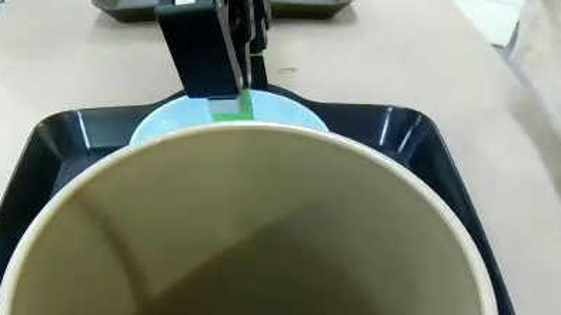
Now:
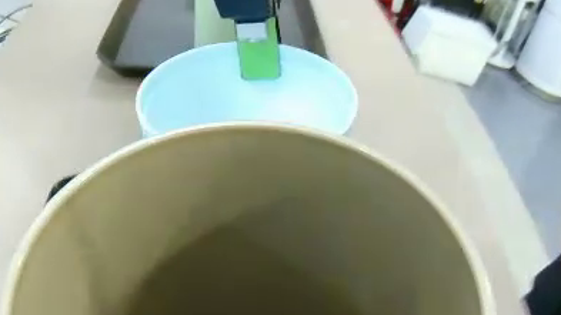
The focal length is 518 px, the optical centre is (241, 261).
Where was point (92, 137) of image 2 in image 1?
[88, 83]
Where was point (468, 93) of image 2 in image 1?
[503, 53]
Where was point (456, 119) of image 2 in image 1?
[493, 80]
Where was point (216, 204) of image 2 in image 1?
moved
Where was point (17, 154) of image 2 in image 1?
[6, 109]
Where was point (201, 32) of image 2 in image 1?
out of view
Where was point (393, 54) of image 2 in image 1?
out of view
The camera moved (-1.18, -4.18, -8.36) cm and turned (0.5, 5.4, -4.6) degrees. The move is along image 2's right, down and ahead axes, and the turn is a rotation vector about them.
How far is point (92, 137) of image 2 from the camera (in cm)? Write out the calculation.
Match in image 1: (88, 83)
Lens distortion: too large to triangulate
Depth by eye: about 50.7 cm
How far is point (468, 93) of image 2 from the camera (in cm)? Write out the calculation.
Match in image 1: (503, 53)
Lens distortion: too large to triangulate
Depth by eye: about 248.5 cm
